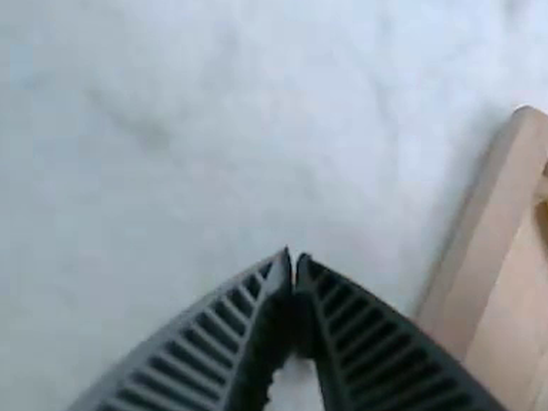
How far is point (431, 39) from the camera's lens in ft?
0.492

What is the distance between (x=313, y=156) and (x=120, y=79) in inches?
1.74

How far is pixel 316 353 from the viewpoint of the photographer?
4.43 inches

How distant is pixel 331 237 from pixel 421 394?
5.5cm

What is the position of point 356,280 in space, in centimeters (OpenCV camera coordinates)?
(1.8, 1.6, 14.1)

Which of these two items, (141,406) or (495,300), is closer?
(141,406)

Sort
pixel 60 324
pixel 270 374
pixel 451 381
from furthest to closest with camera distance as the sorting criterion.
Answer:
pixel 60 324
pixel 270 374
pixel 451 381

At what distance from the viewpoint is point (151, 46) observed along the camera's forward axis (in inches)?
5.52

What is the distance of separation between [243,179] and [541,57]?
8.0cm

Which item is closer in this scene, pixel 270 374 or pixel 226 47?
pixel 270 374

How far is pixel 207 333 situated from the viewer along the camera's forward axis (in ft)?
0.352

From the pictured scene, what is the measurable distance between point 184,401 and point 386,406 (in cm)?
2.8

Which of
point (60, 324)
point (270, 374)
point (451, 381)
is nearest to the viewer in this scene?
point (451, 381)

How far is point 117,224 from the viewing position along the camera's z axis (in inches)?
5.33

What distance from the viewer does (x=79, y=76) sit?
137 millimetres

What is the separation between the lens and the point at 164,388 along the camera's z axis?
0.095 metres

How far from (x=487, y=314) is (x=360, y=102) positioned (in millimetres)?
56

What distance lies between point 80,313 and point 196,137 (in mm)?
42

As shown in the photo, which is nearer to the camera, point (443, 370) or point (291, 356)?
point (443, 370)

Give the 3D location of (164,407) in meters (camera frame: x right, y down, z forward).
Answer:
(-0.015, 0.027, 0.091)

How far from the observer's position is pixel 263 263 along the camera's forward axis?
0.122 meters

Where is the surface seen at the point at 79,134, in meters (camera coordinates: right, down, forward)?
(-0.040, -0.015, 0.136)

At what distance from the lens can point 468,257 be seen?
0.466ft
